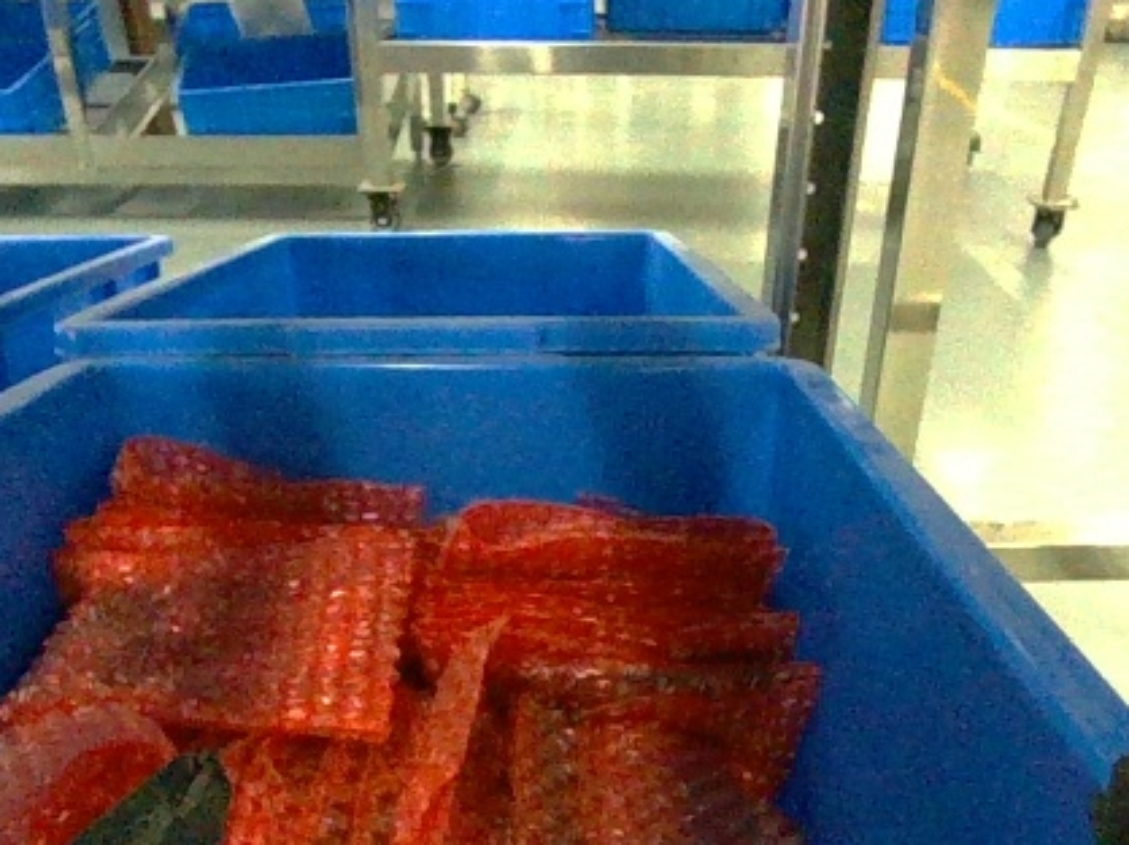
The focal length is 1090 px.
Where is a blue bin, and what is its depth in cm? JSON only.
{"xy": [355, 292], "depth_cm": 94.9}
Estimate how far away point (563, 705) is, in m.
0.41
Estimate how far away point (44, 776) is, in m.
0.31
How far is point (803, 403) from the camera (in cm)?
45.9
